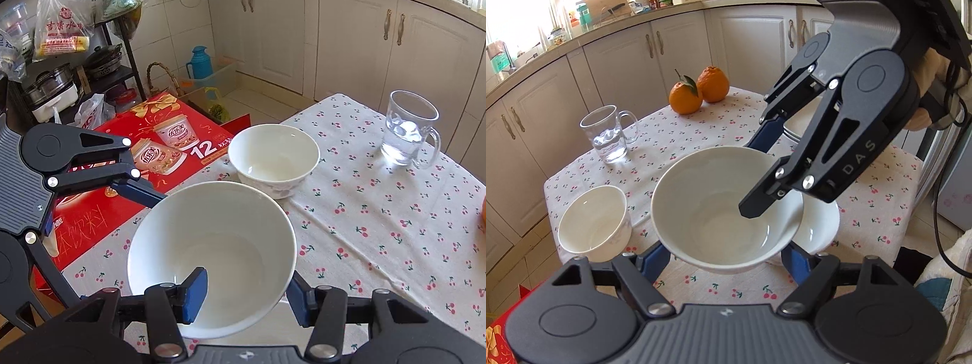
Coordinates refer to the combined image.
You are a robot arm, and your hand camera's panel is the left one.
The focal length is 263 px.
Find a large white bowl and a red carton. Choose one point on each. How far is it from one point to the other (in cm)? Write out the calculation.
Large white bowl: at (213, 250), depth: about 17.8 cm
Red carton: at (122, 183), depth: about 16.4 cm
Offset in the image plane: about 7.7 cm
Depth offset = 17.8 - 16.4 = 1.4 cm
Straight-line distance = sqrt(offset in the image plane^2 + depth offset^2) = sqrt(7.7^2 + 1.4^2) = 7.8 cm
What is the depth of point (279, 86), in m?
1.43
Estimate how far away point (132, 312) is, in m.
0.09
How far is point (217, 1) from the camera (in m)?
1.25
